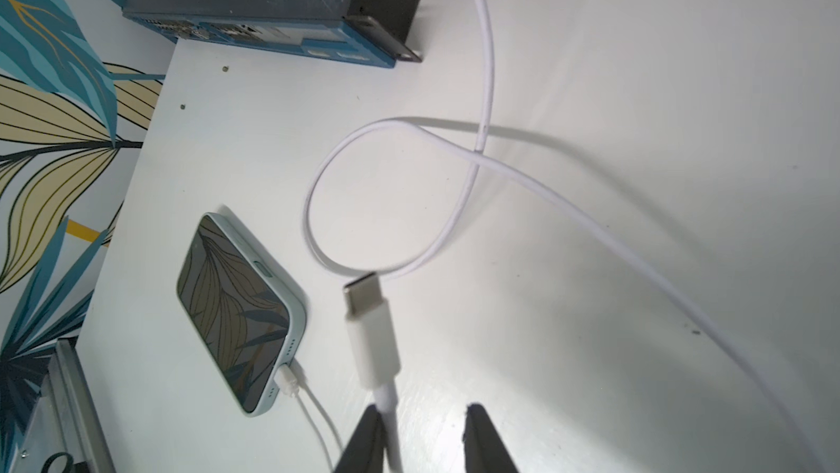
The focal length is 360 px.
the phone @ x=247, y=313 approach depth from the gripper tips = 12.2 centimeters.
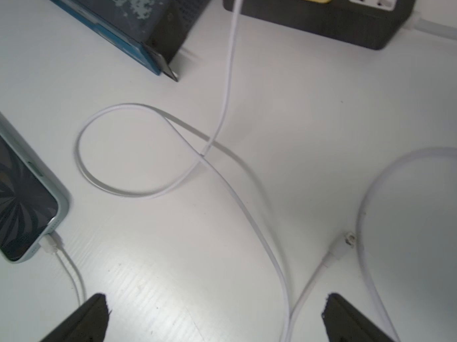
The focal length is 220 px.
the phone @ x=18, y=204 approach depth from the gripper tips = 11.7 centimeters.
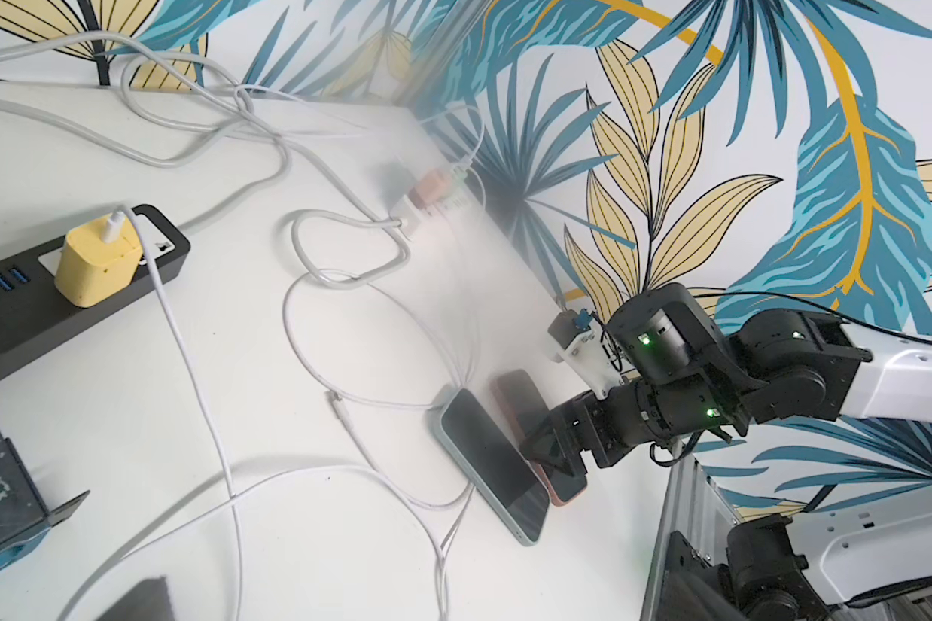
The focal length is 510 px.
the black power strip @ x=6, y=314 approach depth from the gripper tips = 19.3 centimeters.
